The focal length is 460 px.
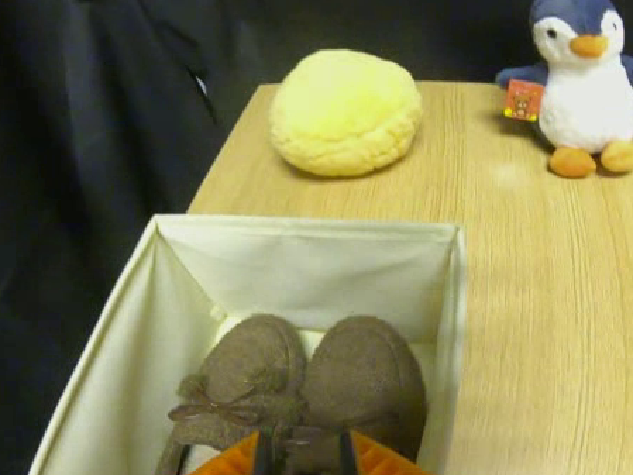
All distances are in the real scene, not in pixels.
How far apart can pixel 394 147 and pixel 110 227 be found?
0.603 metres

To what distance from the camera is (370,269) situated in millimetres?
270

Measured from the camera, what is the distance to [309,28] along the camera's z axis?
732 mm

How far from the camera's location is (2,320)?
53.4 cm

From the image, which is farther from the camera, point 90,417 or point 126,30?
point 126,30

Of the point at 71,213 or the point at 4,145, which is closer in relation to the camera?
the point at 4,145

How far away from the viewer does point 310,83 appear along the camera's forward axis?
1.472 ft

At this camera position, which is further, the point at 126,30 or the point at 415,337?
the point at 126,30

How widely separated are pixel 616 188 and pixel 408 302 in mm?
321

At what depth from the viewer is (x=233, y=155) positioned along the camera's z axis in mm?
579

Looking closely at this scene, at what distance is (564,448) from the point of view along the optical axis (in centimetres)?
28.2

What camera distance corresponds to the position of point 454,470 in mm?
290

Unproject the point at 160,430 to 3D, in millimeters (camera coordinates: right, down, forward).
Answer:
(-108, 153, 281)

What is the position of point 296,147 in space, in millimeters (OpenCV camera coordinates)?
(-20, -105, 461)

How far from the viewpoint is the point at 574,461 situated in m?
0.272

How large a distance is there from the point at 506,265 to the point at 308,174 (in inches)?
9.90

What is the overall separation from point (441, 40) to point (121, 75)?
1.821 ft
